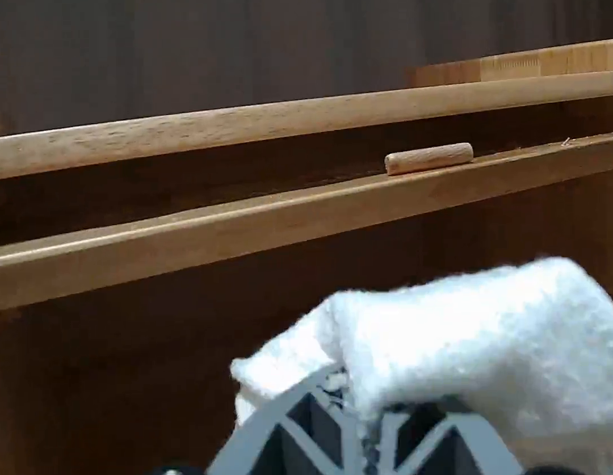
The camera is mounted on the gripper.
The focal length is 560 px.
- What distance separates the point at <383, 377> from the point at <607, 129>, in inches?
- approx. 11.7 inches
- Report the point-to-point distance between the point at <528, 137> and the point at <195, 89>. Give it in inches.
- approx. 31.4 inches
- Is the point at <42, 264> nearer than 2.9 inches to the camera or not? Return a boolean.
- false
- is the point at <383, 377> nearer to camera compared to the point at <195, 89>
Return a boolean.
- true
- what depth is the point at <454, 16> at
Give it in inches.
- approx. 44.9 inches
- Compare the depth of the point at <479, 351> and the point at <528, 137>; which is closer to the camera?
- the point at <479, 351>
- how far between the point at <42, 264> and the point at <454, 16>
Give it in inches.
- approx. 45.4 inches
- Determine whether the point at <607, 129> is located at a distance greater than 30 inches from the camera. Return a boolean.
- false
